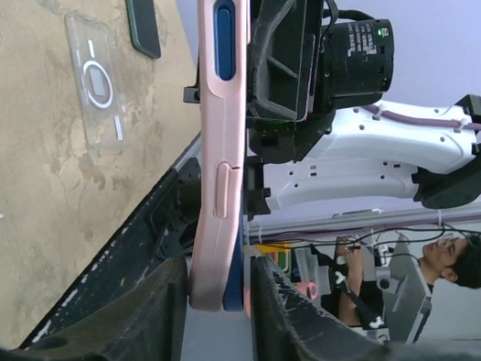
- Camera-to-pink case at <222, 92> range (meters)? Roughly is fine.
- 0.11 meters.
